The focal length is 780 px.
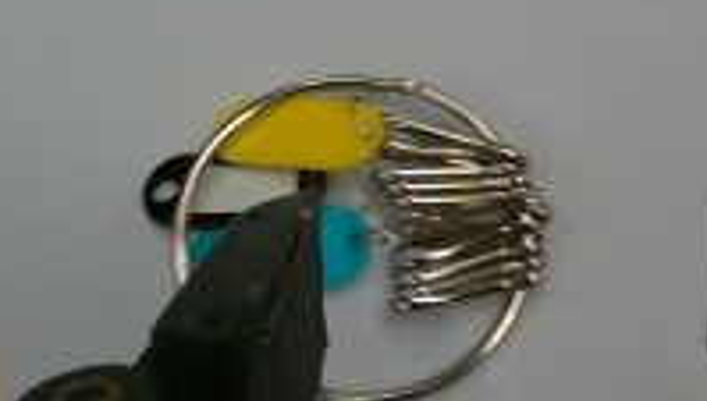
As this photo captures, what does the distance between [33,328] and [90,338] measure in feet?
0.05

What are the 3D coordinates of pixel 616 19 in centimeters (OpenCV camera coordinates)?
(7.6, -5.2, 21.5)

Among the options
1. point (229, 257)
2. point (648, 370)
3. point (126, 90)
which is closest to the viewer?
point (229, 257)

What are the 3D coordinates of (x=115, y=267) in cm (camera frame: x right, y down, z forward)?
(-6.0, 1.7, 20.6)

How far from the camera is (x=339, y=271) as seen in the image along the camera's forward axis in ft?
0.64

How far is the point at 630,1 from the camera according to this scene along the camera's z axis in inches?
8.54

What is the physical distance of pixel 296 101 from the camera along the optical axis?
8.15 inches

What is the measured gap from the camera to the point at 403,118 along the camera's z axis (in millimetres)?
206

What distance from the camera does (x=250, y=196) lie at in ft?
0.67

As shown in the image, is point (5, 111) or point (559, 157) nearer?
point (559, 157)

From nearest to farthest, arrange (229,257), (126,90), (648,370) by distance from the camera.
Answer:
1. (229,257)
2. (648,370)
3. (126,90)

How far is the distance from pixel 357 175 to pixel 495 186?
3.6 cm

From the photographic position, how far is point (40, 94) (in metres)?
0.23

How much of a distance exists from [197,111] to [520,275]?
9.9 cm

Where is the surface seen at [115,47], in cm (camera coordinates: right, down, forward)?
(-6.6, -4.3, 22.9)

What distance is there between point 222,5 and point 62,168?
64 mm

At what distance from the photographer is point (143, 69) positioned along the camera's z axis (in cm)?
22.6

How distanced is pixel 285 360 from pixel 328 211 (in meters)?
0.12

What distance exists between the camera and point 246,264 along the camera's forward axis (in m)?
0.08

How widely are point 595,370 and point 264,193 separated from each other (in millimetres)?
95

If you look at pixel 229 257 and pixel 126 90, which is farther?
pixel 126 90

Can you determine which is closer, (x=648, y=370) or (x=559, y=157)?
(x=648, y=370)

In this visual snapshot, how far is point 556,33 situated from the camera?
0.22 meters
